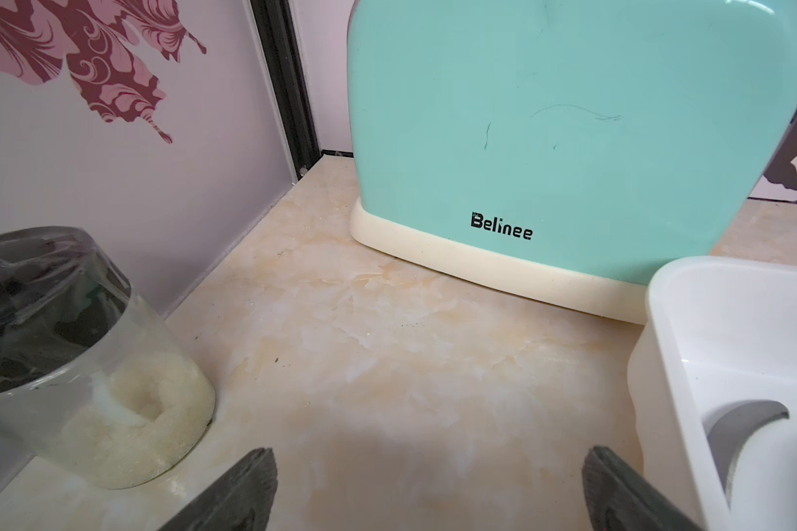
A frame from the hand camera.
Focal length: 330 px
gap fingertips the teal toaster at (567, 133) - 165 mm
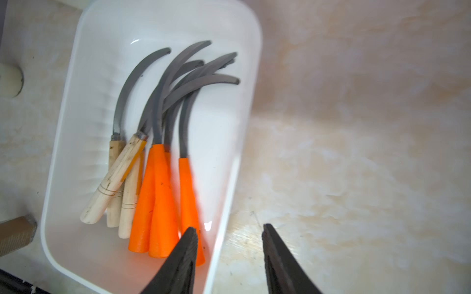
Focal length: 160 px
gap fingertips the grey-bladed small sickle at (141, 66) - 283 mm
